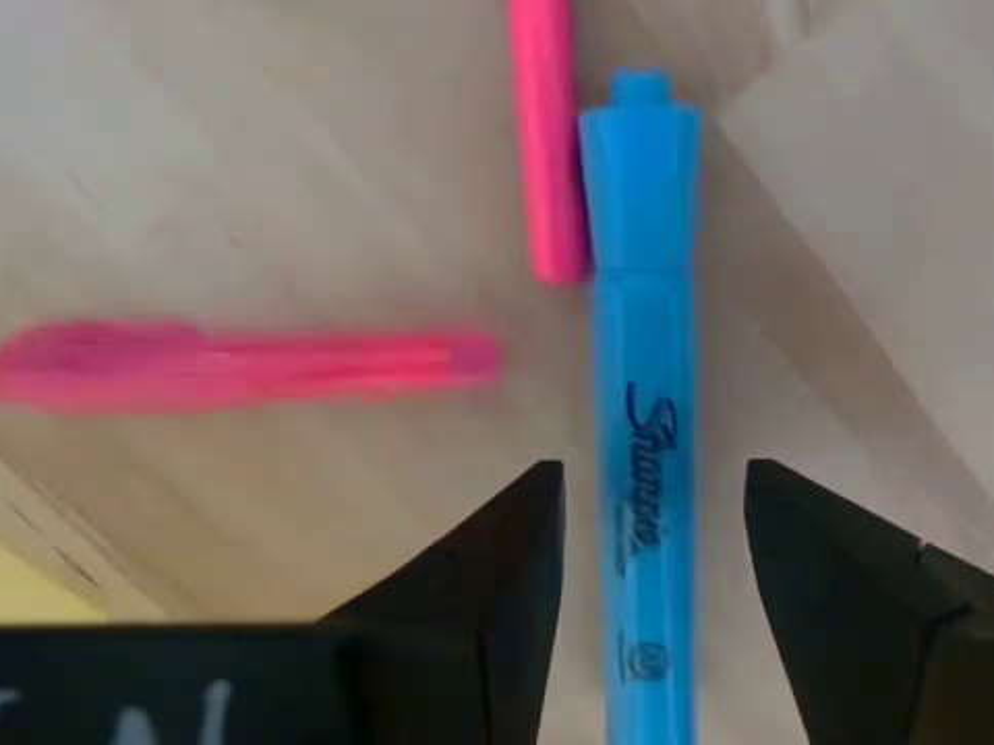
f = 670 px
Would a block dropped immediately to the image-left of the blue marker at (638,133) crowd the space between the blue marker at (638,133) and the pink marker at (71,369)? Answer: Yes.
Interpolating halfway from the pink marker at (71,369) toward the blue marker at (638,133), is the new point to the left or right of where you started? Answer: Right.
